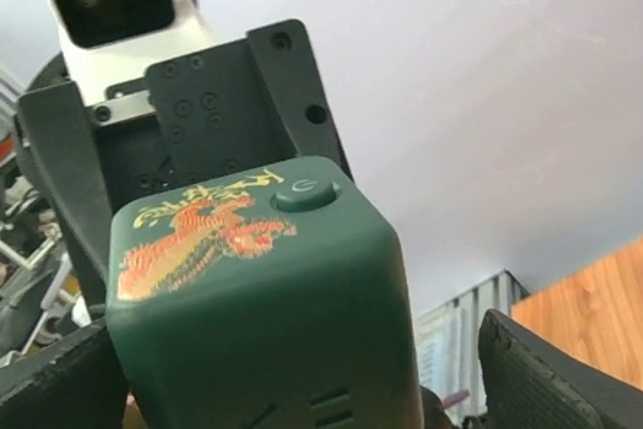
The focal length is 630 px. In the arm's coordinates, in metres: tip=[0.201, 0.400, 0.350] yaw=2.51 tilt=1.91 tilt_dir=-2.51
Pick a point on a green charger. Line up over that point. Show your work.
Green charger: pixel (258, 300)
Where the gripper would land: (307, 321)
Gap right in the image: about 0.012 m, after correcting for the viewing angle (in raw pixels, the point is left of the landing spot)
Gap up in the image: about -0.035 m, after correcting for the viewing angle (in raw pixels, the point is above the landing spot)
Image right, in the arm's axes = (cos(yaw), sin(yaw)) = (cos(2.51), sin(2.51)) = (-0.807, 0.590)
Image up, in the arm's axes = (-sin(yaw), cos(yaw)) = (-0.590, -0.807)
Move = gap right * image right + gap up * image up = 0.012 * (-0.807, 0.590) + (-0.035) * (-0.590, -0.807) = (0.011, 0.035) m
New position = tip + move = (0.201, 0.400) + (0.011, 0.035) = (0.212, 0.435) m
Distance to move = sqrt(0.011^2 + 0.035^2) = 0.037 m
Lined up already (within 0.02 m)? 0.037 >= 0.02, so no
